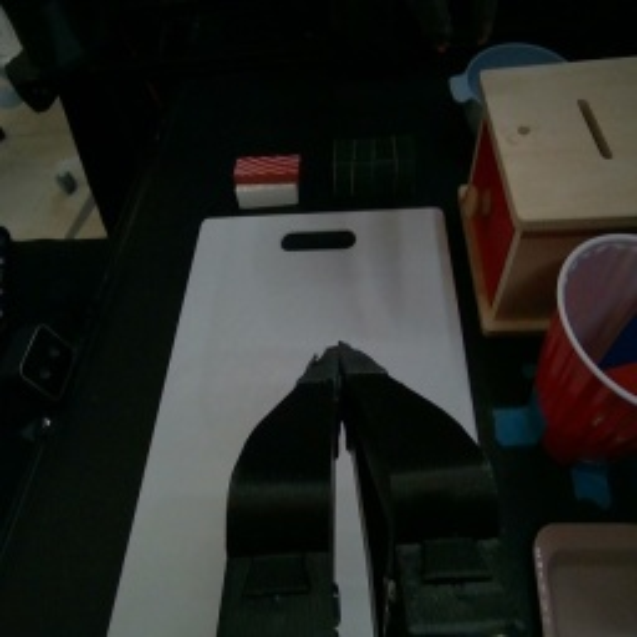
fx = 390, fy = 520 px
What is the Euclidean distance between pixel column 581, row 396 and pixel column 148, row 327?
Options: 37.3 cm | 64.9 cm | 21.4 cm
37.3 cm
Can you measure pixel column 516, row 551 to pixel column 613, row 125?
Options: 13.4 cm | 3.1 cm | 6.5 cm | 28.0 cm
28.0 cm
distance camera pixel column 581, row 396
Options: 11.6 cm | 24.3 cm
24.3 cm
